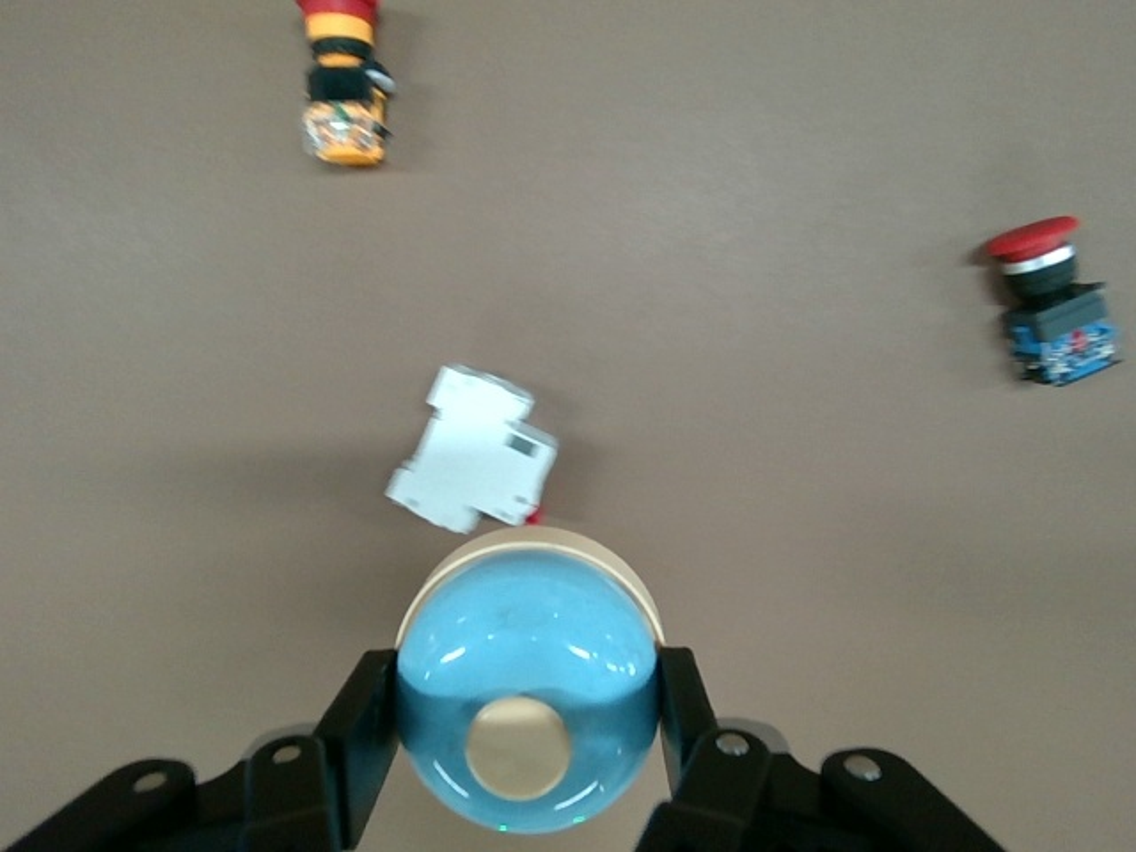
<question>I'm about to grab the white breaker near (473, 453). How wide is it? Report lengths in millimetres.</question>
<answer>about 64 millimetres</answer>
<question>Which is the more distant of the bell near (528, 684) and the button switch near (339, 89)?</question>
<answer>the button switch</answer>
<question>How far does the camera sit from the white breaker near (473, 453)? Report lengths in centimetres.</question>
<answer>about 34.0 centimetres</answer>
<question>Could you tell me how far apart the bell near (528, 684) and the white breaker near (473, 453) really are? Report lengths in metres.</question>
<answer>about 0.218 metres</answer>
